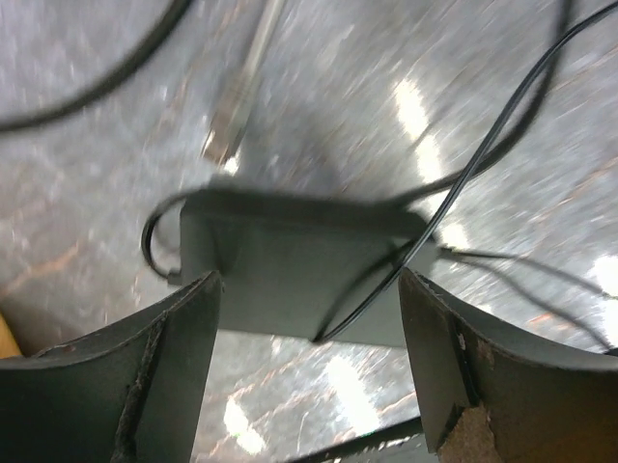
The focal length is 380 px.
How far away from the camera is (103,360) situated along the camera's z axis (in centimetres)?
6.7

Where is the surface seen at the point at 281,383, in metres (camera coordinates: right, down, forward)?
(-0.020, 0.090, 0.226)

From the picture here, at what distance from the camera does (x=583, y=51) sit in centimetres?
16.4

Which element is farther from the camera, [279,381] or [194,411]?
[279,381]

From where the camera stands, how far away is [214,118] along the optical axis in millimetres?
172

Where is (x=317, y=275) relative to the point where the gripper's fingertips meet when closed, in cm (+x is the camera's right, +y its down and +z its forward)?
(0.3, 0.1, 2.1)

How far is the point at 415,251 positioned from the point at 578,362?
0.349 feet

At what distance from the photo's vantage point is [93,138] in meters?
0.17

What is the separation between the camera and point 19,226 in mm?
190

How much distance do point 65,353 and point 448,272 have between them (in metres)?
0.17

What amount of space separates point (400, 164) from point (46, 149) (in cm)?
16.7

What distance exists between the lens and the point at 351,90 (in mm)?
169

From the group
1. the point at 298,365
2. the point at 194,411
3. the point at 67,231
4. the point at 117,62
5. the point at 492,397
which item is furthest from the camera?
the point at 298,365

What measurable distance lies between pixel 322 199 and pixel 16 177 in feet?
0.49

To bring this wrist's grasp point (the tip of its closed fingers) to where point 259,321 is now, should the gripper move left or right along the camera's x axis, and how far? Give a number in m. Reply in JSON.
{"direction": "left", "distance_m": 0.025}

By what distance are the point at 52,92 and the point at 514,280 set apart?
0.803 ft

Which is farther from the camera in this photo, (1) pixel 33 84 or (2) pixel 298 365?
(2) pixel 298 365

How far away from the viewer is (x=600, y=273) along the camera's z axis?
202 mm

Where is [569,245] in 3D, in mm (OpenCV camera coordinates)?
(133, 7, 196)

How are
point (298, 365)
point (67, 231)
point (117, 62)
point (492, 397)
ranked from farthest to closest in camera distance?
1. point (298, 365)
2. point (67, 231)
3. point (117, 62)
4. point (492, 397)

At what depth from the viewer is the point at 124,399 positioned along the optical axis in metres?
0.07

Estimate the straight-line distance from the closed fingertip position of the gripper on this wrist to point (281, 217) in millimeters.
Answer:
33

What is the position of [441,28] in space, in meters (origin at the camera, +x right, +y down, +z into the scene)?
(0.054, -0.088, 0.161)

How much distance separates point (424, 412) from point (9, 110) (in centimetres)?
21.3

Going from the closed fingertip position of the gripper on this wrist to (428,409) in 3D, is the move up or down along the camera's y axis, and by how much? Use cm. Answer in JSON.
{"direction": "down", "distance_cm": 3.5}

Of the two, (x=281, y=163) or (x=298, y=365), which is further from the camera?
(x=298, y=365)

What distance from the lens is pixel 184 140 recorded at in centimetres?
17.6
